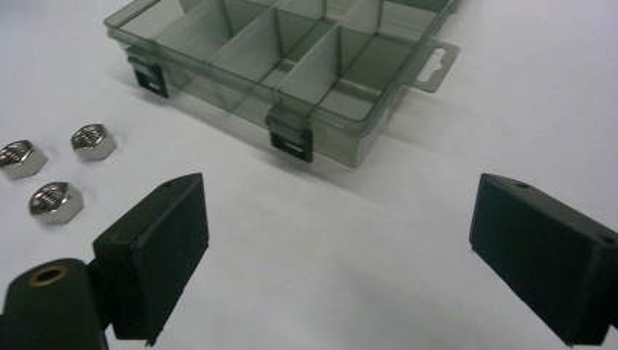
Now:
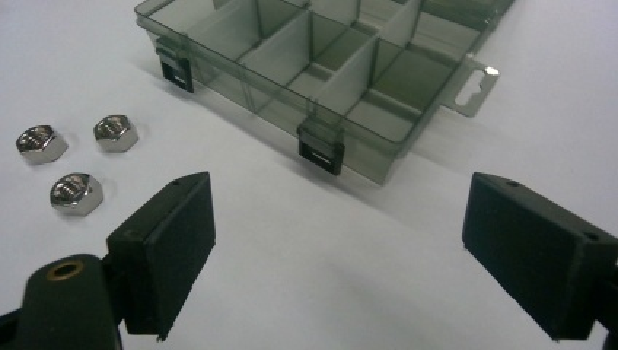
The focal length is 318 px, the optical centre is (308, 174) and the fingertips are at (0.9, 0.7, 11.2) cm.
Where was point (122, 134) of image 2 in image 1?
[99, 141]
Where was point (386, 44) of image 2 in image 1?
[349, 32]
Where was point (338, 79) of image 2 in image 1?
[301, 68]
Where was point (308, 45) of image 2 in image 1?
[276, 42]
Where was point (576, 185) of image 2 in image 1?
[546, 152]
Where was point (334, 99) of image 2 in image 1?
[300, 88]
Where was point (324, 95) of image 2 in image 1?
[287, 83]
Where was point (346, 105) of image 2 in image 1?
[315, 95]
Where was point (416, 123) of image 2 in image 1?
[376, 101]
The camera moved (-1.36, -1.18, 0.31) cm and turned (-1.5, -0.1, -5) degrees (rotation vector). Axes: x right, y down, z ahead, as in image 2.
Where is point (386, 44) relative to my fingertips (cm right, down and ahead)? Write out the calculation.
Match in image 1: (349, 32)
Lens distortion: small
Without the rotation = (349, 32) rotated by (1.5, 0.1, 5) degrees = (363, 26)
Shift in x = 363 - 386 = -23 px
Pixels from centre = 363 - 308 = 55 px
Depth = (focal length * move right - pixels from centre * move ahead) / shift = (318 * (-1.36) - 55 * 0.31) / (-23) = (-432.48 - 17.05) / (-23) = -449.53 / (-23) = 19.5 cm
Right of the camera = (x - centre x) * depth / focal length = (386 - 308) * 19.5 / 318 = 4.8 cm
Down from the camera = (y - centre y) * depth / focal length = (44 - 174) * 19.5 / 318 = -8.0 cm
From the fingertips = (right, down, depth) - fingertips = (4.8, -8.0, 19.5) - (0.9, 0.7, 11.2) = (3.9, -8.7, 8.3) cm
Is that point where the fingertips would close? no
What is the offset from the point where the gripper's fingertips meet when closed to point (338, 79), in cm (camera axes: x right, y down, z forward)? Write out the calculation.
Match in image 1: (301, 68)
Lens distortion: small
Without the rotation = (301, 68) rotated by (1.5, 0.1, 5) degrees = (311, 58)
Shift in x = 311 - 338 = -27 px
Pixels from centre = 311 - 308 = 3 px
Depth = (focal length * move right - pixels from centre * move ahead) / shift = (318 * (-1.36) - 3 * 0.31) / (-27) = (-432.48 - 0.93) / (-27) = -433.41 / (-27) = 16.1 cm
Right of the camera = (x - centre x) * depth / focal length = (338 - 308) * 16.1 / 318 = 1.5 cm
Down from the camera = (y - centre y) * depth / focal length = (79 - 174) * 16.1 / 318 = -4.8 cm
From the fingertips = (right, down, depth) - fingertips = (1.5, -4.8, 16.1) - (0.9, 0.7, 11.2) = (0.6, -5.5, 4.9) cm
Is that point where the fingertips would close? no
